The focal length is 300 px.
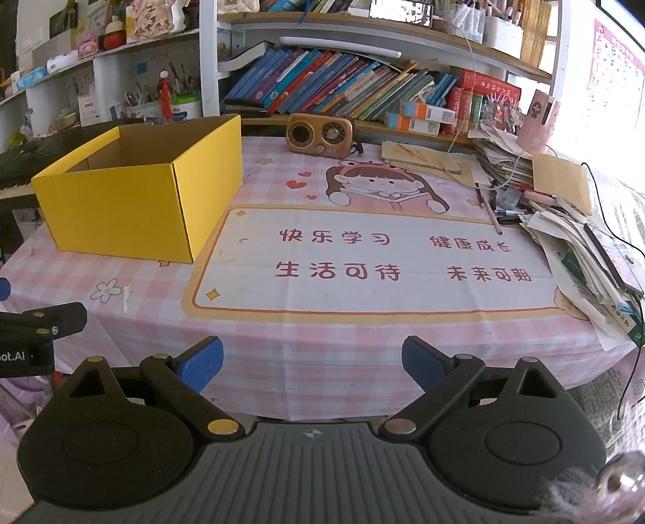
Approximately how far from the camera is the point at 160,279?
293mm

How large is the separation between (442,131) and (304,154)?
16.34 inches

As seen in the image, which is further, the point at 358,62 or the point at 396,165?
the point at 358,62

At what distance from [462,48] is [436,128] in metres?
0.244

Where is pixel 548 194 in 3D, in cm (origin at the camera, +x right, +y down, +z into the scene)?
(50.8, -15.7, 47.9)

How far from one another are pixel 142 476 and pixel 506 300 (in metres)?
0.361

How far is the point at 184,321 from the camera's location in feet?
0.838

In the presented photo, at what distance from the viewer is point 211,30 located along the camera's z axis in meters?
0.517

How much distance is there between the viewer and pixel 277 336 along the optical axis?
0.826 ft

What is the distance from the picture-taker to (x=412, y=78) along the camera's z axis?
65.4cm

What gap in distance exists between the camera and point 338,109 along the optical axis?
73.1 cm

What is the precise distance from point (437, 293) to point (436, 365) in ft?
0.739

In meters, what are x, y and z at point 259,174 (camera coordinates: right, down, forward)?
(-0.088, -0.162, 0.502)

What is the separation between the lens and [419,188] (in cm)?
50.2

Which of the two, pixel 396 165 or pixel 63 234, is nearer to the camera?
pixel 63 234

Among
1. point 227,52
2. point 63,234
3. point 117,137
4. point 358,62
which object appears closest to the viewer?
point 63,234

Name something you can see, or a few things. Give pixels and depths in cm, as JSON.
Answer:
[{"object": "printed mat", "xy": [374, 262], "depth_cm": 33.4}, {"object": "brown retro radio", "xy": [320, 134], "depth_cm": 55.5}]

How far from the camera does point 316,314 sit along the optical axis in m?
0.272
